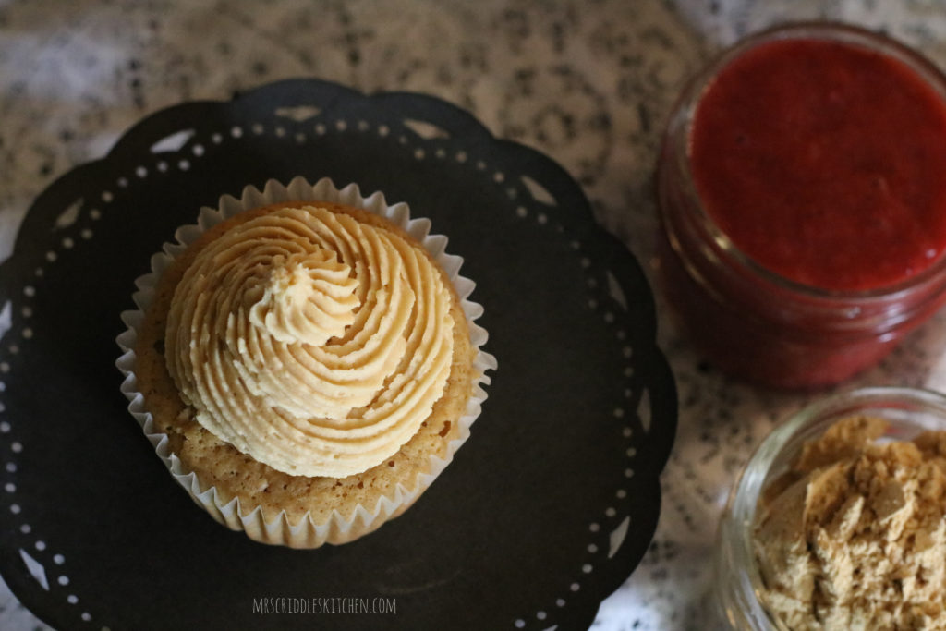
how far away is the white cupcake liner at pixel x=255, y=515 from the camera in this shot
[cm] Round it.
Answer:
27cm.
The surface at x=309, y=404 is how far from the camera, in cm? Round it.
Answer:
26cm.
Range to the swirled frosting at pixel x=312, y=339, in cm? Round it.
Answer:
26cm.
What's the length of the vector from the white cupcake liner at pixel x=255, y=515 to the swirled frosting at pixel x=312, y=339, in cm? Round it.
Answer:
4cm.
